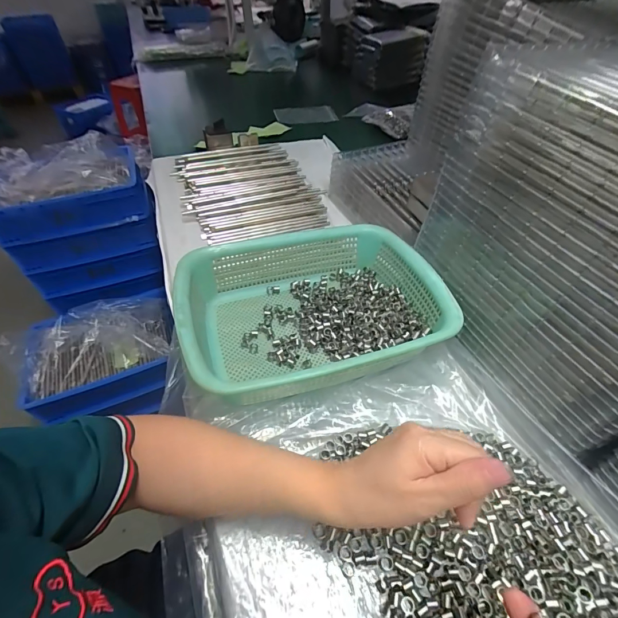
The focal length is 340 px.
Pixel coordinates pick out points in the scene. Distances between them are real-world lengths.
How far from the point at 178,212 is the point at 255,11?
6.898ft

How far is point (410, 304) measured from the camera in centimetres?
43.9

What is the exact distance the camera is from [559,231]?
0.889 ft

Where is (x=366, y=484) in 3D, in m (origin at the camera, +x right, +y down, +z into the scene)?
(0.038, 0.116, 0.226)

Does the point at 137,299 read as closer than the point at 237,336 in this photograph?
No

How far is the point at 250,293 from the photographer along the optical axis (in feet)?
1.568

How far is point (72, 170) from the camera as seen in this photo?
93.9 cm

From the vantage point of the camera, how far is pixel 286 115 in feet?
3.261

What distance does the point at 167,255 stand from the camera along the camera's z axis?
602 mm

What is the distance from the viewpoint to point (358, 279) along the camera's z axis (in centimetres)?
49.0

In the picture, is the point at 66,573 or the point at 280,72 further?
the point at 280,72

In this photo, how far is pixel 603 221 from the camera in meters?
0.244

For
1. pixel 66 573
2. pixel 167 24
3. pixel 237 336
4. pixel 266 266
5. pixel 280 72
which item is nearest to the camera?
pixel 66 573

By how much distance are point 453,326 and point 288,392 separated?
19.0cm

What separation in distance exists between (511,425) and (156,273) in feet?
3.602

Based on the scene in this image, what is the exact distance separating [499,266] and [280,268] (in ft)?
0.888

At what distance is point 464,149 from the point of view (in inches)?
13.80

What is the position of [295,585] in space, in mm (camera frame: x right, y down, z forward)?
(-11, 216, 266)

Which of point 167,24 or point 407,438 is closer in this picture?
point 407,438

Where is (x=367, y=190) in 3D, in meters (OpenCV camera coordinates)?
(0.097, -0.195, 0.560)

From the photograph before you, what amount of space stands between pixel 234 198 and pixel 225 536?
0.515 meters

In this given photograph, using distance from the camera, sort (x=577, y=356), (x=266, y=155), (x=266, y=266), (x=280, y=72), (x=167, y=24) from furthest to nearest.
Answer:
(x=167, y=24) → (x=280, y=72) → (x=266, y=155) → (x=266, y=266) → (x=577, y=356)

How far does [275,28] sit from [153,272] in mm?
987
